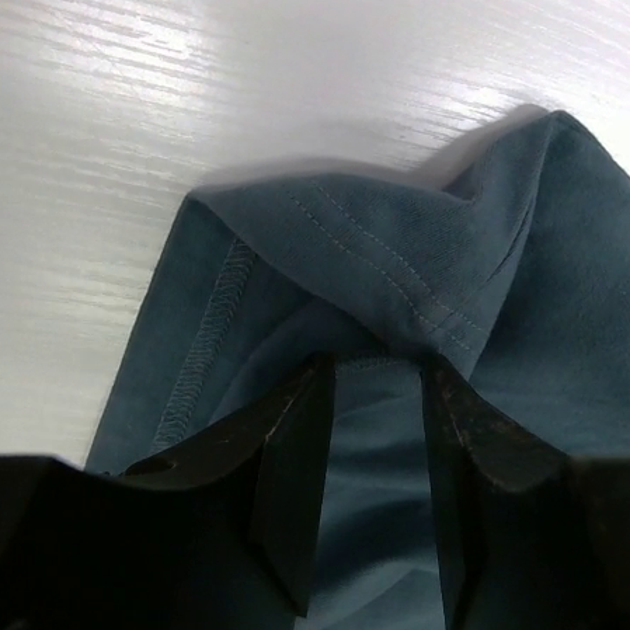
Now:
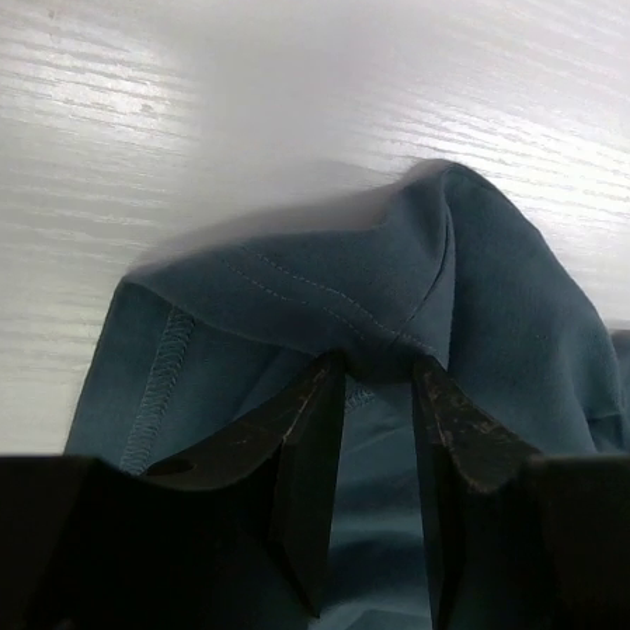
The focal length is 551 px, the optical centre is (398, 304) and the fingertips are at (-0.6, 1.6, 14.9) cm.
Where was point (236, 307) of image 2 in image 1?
[298, 251]
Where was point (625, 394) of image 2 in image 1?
out of view
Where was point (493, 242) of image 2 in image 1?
[579, 190]
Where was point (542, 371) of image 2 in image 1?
[626, 331]
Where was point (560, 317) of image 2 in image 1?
out of view
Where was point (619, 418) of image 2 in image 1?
out of view
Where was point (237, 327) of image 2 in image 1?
[296, 273]
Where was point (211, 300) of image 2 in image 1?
[274, 238]
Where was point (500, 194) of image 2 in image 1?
[597, 138]
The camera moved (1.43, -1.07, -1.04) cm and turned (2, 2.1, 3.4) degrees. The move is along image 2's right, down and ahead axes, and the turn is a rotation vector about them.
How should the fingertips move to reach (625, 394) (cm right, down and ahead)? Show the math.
In image 1: out of view, so can't triangulate
Estimated depth: about 18.9 cm
Right of the camera = (x - centre x) * depth / focal length = (625 - 398) * 18.9 / 551 = 7.8 cm
Down from the camera = (y - centre y) * depth / focal length = (394 - 304) * 18.9 / 551 = 3.1 cm
Offset = (right, down, depth) - fingertips = (7.8, 3.1, 18.9) - (-0.6, 1.6, 14.9) = (8.4, 1.5, 4.0) cm
Between the fingers? no
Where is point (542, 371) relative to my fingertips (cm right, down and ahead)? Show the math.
In image 1: (626, 331)
Lens distortion: small
Corrected for the turn = (626, 331) rotated by (-2, -2.1, -3.4) degrees = (605, 337)
Parallax in x = 605 - 542 = 63 px
Pixels from centre = 605 - 398 = 207 px
Depth = (focal length * move right - pixels from centre * move ahead) / parallax = (551 * 1.43 - 207 * (-1.04)) / 63 = (787.93 - (-215.28)) / 63 = 1003.21 / 63 = 15.9 cm
Right of the camera = (x - centre x) * depth / focal length = (542 - 398) * 15.9 / 551 = 4.2 cm
Down from the camera = (y - centre y) * depth / focal length = (371 - 304) * 15.9 / 551 = 1.9 cm
Offset = (right, down, depth) - fingertips = (4.2, 1.9, 15.9) - (-0.6, 1.6, 14.9) = (4.8, 0.3, 1.0) cm
Between the fingers? maybe
